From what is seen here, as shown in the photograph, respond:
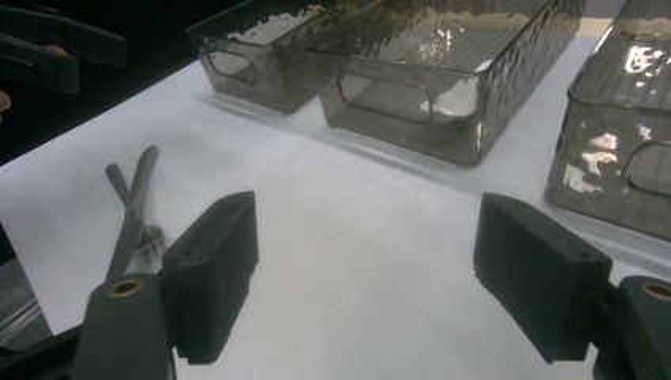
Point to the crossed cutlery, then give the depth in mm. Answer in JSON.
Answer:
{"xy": [133, 208], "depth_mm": 287}

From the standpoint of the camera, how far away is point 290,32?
32.4cm

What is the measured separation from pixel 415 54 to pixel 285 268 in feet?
0.978

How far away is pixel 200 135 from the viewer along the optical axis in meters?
0.374

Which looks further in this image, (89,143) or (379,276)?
(89,143)

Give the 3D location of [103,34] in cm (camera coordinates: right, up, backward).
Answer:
(-18.8, 12.7, -27.8)

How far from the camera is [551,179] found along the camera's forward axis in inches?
8.23

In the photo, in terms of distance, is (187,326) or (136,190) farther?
(136,190)

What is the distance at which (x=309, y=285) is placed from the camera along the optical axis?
0.700ft

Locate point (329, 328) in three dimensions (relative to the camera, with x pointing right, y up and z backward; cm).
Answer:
(-0.3, -7.7, -19.1)

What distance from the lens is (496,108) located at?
0.785ft

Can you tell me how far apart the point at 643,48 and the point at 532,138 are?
163 millimetres

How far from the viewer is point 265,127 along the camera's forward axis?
1.177 feet

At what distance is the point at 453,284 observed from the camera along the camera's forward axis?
0.639 ft

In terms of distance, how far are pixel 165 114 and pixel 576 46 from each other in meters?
0.465

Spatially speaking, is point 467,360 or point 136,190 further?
point 136,190

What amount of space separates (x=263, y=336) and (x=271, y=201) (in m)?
0.109

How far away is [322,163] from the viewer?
0.969 feet
